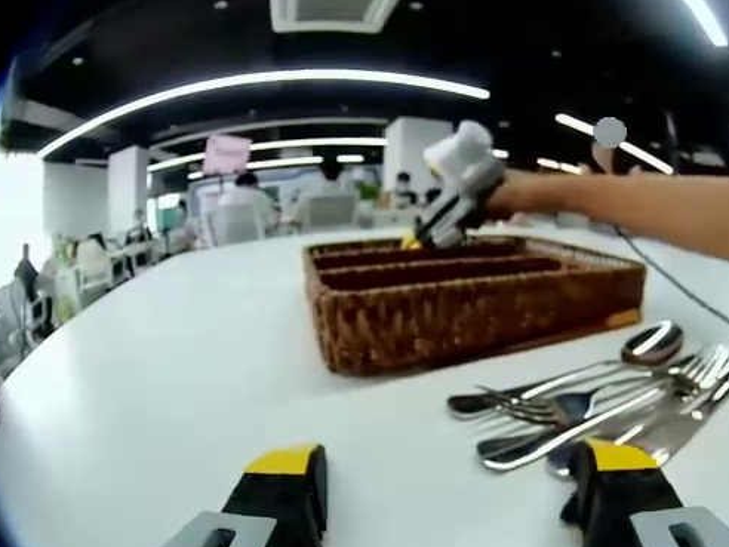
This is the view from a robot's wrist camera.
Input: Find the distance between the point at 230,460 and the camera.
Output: 0.117m.
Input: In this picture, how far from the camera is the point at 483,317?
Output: 0.194m.
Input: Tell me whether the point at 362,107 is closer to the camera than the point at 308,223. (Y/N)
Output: N.
